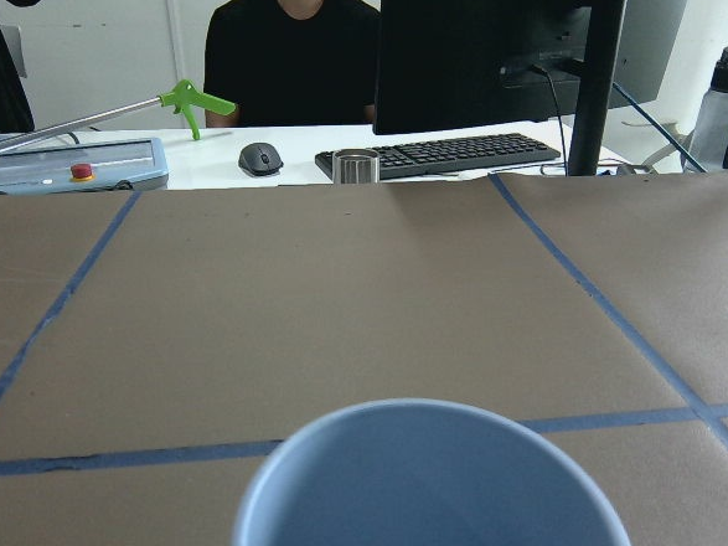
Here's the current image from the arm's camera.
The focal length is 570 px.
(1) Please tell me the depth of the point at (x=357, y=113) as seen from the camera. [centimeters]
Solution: about 149.1 centimeters
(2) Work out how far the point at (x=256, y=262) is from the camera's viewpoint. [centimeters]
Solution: about 48.2 centimeters
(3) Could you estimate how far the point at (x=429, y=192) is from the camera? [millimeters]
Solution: about 631 millimeters
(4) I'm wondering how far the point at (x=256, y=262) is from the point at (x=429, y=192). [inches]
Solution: about 9.2 inches
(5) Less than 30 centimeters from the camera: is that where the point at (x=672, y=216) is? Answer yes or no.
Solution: no
